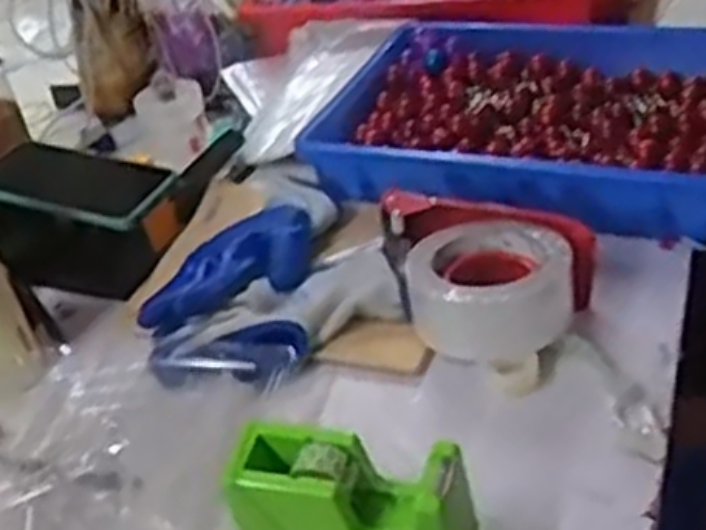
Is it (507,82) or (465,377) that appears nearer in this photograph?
(465,377)

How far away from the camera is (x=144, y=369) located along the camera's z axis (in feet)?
2.452

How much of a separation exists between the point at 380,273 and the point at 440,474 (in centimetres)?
23.8

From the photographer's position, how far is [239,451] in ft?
1.957

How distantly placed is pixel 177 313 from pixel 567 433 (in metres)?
0.282

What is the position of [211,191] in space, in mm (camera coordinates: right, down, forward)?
(-124, -64, 945)

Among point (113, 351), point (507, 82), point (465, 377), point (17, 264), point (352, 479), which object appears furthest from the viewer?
point (507, 82)

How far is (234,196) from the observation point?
0.924 meters

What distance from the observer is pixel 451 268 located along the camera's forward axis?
0.780m

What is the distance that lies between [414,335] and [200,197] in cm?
27.1

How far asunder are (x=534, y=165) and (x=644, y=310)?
13.9 cm

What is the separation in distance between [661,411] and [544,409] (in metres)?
0.075

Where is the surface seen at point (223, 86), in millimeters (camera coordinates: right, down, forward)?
(-128, -175, 1075)

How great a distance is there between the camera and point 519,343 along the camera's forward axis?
0.713 metres

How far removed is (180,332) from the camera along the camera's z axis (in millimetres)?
757

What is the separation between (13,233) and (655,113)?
53.7 centimetres

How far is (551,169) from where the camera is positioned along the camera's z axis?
31.85 inches

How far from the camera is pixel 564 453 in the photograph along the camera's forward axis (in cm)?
65.0

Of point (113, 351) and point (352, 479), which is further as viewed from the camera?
point (113, 351)

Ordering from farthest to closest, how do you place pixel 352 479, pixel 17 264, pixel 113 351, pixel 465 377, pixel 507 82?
pixel 507 82, pixel 17 264, pixel 113 351, pixel 465 377, pixel 352 479

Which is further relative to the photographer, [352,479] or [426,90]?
[426,90]

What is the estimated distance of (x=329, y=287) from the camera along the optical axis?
29.90 inches

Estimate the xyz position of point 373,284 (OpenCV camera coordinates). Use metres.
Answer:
(0.015, 0.014, 0.767)
